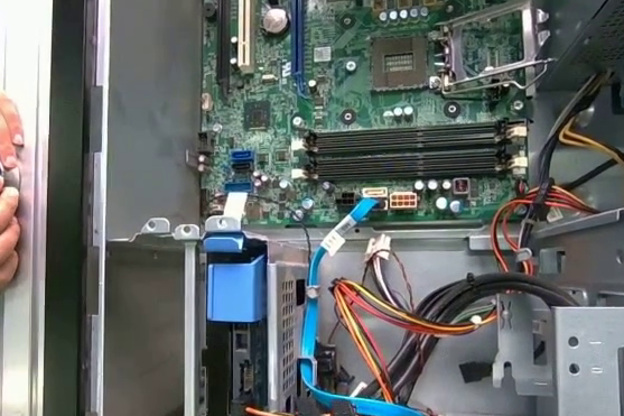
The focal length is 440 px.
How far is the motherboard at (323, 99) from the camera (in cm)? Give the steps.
True size ≈ 24.5 cm
Opposite edges: (202, 99), (527, 99)
Apparent size = 527 - 202 = 325 px
Distance = focal length × true size / apparent size = 440 × 24.5 / 325 = 33.2 cm
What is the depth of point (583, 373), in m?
0.165
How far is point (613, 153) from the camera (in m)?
0.252
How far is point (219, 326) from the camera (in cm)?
20.7
